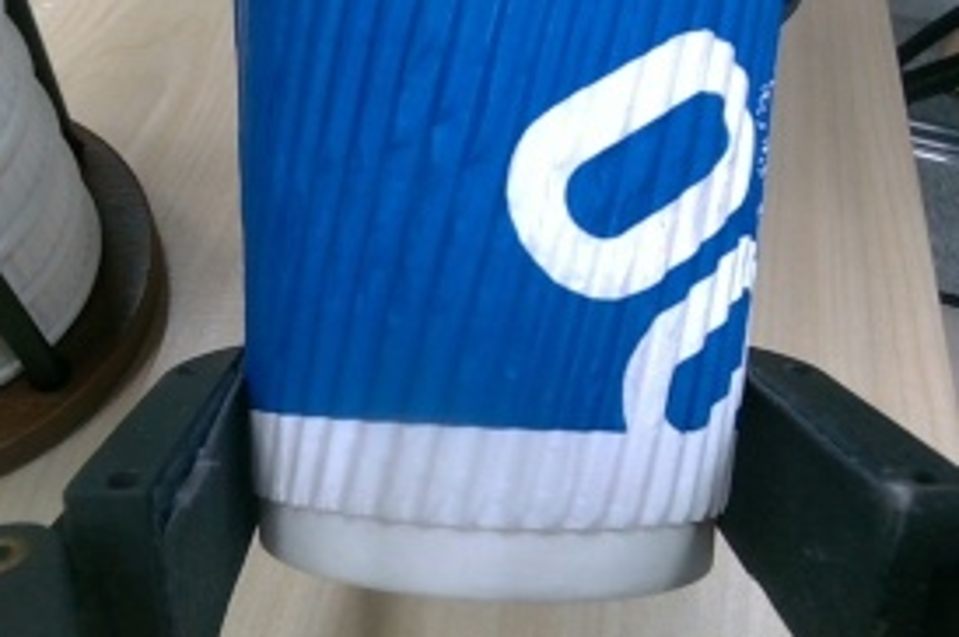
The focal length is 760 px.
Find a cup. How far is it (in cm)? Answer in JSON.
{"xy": [509, 82], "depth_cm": 6.1}
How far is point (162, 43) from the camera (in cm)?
23.1
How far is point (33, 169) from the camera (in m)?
0.138
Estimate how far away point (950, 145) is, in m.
1.252
